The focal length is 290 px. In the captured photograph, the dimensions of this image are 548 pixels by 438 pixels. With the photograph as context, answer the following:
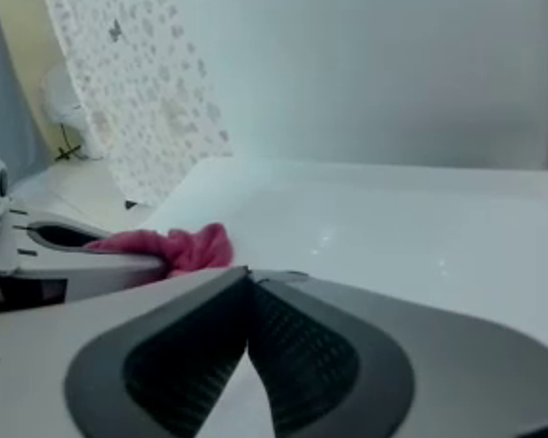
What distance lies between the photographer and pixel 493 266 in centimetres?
15.0

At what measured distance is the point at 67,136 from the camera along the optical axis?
1.965m

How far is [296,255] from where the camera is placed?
212 mm

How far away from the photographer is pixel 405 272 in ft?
0.566

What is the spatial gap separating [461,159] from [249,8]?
0.243m

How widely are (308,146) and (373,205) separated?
11.9cm

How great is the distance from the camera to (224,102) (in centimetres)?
32.2

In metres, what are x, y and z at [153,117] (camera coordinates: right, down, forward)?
(-0.386, -0.307, 0.827)

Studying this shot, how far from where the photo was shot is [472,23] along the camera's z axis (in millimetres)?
155

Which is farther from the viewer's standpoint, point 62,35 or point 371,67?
point 62,35

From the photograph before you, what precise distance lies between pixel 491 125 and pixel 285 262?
198mm

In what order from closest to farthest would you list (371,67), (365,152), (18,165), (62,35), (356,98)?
(371,67)
(356,98)
(365,152)
(62,35)
(18,165)

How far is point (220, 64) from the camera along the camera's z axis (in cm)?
28.5

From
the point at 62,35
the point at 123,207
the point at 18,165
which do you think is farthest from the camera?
the point at 18,165

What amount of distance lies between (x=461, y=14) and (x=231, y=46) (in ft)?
0.714

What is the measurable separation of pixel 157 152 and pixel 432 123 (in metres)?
0.910

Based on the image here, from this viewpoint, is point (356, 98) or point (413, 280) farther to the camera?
point (356, 98)

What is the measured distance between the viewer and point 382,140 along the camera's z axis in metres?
0.255

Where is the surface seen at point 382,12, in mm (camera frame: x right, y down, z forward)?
(89, -152, 177)

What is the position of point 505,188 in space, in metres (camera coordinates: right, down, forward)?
(0.155, -0.011, 0.170)

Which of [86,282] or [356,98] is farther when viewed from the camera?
[356,98]

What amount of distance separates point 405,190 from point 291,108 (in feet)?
0.467

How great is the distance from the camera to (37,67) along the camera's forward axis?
5.247 feet
